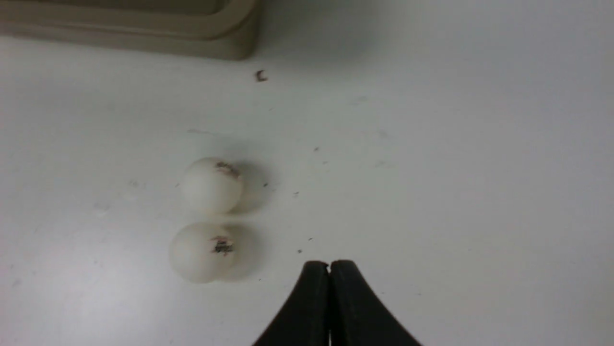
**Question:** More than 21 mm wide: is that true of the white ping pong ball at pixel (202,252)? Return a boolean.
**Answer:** True

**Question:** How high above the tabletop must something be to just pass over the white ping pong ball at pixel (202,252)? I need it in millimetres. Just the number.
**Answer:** 38

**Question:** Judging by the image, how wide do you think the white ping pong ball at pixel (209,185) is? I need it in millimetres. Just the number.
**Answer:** 38

